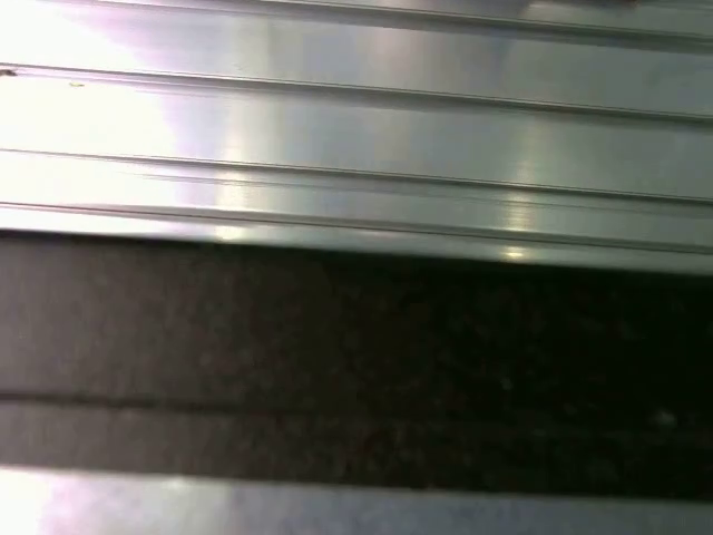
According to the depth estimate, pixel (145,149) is 0.204 m from the camera.
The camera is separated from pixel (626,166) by 0.208 m.
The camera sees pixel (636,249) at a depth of 0.212 m.
